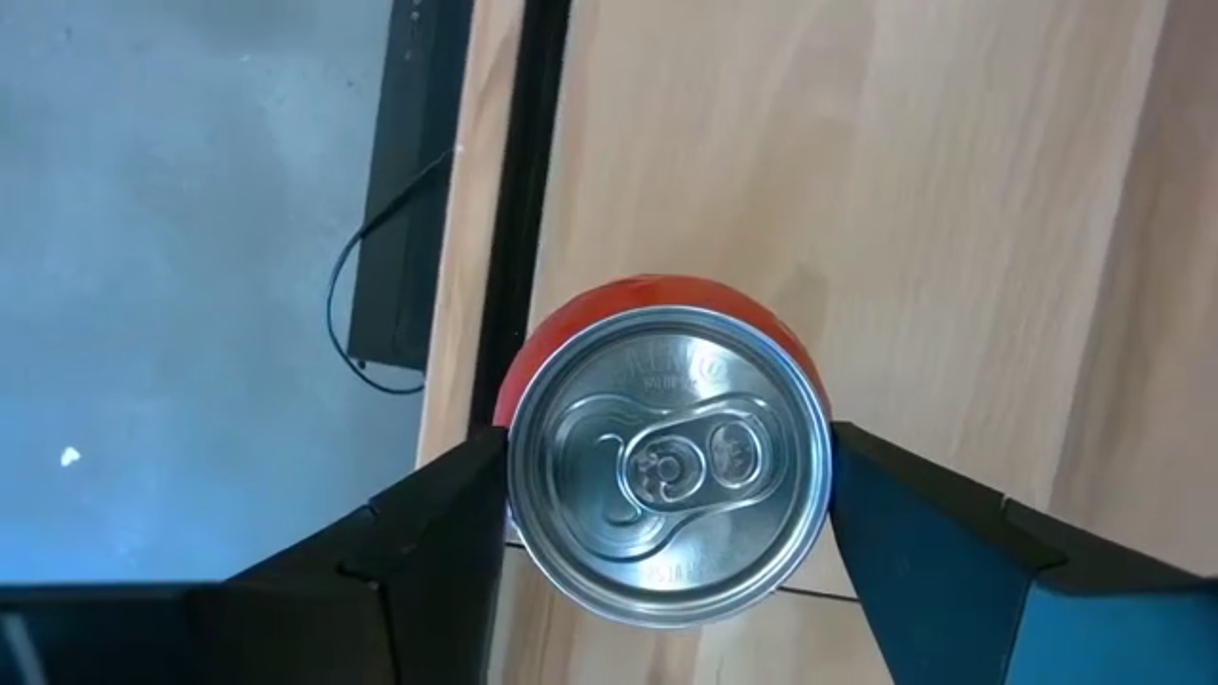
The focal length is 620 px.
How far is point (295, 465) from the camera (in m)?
1.211
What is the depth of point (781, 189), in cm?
21.4
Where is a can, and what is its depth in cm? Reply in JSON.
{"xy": [661, 410], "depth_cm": 9.8}
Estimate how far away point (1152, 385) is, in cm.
25.3
